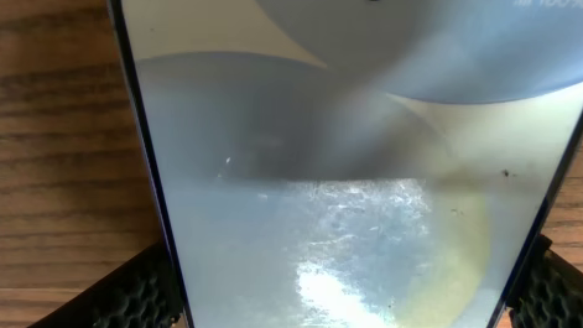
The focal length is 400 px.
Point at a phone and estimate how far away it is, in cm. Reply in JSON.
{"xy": [367, 79], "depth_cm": 6.3}
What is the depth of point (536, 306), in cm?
8.1
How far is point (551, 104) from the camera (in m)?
0.065
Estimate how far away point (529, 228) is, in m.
0.079
